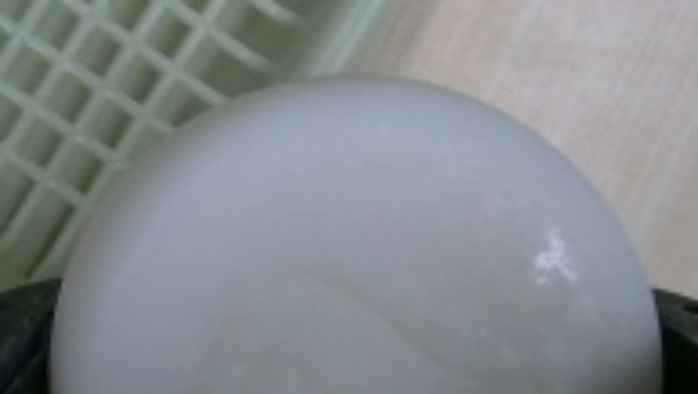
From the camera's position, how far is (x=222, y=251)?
0.073m

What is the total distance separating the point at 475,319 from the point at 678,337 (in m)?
0.026

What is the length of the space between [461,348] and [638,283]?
20 millimetres

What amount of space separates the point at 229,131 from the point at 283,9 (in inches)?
3.59

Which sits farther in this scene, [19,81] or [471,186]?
[19,81]

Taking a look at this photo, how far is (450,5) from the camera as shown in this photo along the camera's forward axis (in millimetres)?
172

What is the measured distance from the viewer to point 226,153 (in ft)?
0.244

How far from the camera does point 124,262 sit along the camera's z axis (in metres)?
0.073

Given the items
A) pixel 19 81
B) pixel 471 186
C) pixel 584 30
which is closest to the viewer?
pixel 471 186

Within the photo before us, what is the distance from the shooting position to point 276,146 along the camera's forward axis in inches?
2.94

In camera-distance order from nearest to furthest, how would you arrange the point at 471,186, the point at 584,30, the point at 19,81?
the point at 471,186 < the point at 19,81 < the point at 584,30

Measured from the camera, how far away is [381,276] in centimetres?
7.4

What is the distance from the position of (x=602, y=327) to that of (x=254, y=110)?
1.56 inches

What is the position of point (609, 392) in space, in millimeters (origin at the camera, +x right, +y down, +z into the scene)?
(25, 19, 78)

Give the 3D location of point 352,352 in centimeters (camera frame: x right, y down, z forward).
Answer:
(0.0, 1.5, 7.3)

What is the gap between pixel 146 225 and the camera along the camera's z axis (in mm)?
73

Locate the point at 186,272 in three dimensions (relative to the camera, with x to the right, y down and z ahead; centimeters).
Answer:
(-1.5, 0.7, 7.2)

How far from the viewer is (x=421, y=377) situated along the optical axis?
0.244ft

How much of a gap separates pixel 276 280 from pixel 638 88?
0.132 metres

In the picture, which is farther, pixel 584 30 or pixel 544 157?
pixel 584 30

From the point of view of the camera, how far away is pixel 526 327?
7.5 cm

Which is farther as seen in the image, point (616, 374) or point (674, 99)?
point (674, 99)

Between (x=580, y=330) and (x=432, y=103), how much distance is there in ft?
0.086
